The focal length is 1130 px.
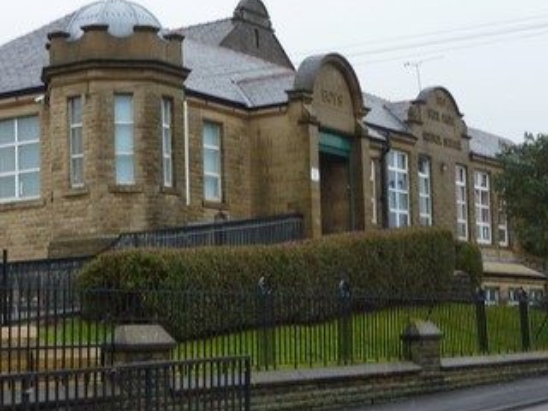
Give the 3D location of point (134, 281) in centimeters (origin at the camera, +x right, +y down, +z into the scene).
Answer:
(-233, 127, 1883)

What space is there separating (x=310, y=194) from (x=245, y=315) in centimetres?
1330

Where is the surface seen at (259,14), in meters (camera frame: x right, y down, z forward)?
(-0.61, -7.94, 47.07)

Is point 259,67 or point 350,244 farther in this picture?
point 259,67

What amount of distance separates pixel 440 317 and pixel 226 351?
23.7 feet

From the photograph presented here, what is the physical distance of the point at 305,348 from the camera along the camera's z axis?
58.0 feet

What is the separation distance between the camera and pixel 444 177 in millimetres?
41074

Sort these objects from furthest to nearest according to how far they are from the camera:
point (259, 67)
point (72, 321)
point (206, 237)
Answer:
point (259, 67)
point (206, 237)
point (72, 321)

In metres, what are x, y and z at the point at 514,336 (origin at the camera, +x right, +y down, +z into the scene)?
(5.47, 2.98, 25.69)

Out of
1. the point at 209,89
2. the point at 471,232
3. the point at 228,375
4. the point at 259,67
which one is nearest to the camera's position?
the point at 228,375

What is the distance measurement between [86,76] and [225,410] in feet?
51.7

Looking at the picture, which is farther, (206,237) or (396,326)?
(206,237)

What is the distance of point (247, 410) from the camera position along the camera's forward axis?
12.3 metres

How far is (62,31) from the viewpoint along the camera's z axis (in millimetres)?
27023

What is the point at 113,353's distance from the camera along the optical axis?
42.5ft

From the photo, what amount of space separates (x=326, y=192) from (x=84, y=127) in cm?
956

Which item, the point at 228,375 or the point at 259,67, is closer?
the point at 228,375

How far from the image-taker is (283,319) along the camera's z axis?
55.2 ft

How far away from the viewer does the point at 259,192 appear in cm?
3122

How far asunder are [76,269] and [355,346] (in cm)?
597

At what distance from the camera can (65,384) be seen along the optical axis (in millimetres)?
10517

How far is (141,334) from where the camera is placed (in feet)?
42.5

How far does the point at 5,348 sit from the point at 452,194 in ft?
102
